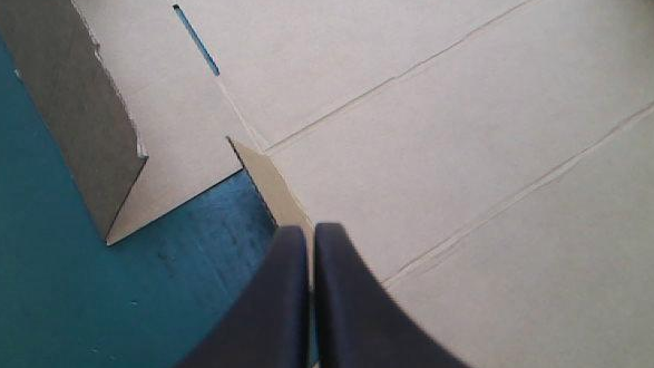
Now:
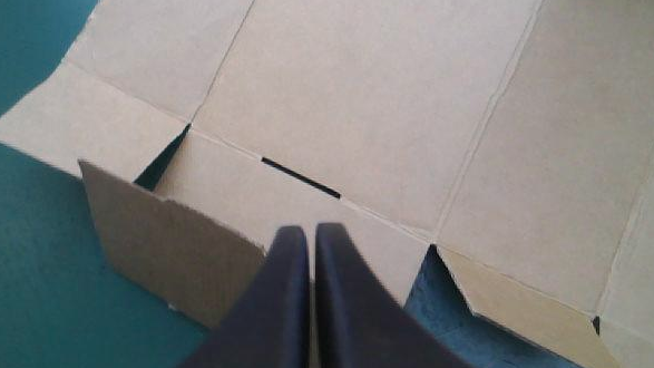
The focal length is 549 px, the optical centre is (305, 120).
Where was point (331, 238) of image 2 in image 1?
on the gripper
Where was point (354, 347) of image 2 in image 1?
on the gripper
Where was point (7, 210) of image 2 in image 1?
out of view
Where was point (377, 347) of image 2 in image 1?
on the gripper
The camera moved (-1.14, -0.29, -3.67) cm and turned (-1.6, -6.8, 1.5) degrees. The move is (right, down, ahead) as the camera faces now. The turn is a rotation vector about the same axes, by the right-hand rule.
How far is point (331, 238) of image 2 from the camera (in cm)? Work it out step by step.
Same point in image 1: it moves with the camera, so can't triangulate
Depth by eye ≈ 10.8 cm
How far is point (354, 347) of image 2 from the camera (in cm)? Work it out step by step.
Same point in image 1: it moves with the camera, so can't triangulate
Depth by eye ≈ 7.2 cm
